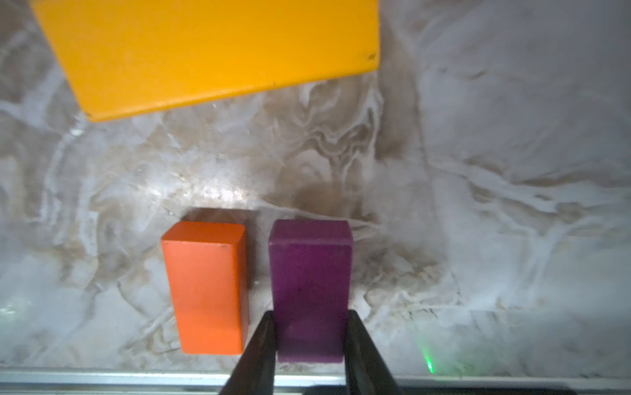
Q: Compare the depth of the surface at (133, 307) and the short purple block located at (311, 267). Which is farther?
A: surface at (133, 307)
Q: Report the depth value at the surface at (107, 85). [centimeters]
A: 6.4
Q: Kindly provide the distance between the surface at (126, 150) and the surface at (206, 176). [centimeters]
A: 3.1
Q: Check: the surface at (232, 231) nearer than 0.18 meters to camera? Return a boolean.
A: true
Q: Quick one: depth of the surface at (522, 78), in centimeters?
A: 8.2
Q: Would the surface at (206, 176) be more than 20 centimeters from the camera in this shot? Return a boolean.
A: false
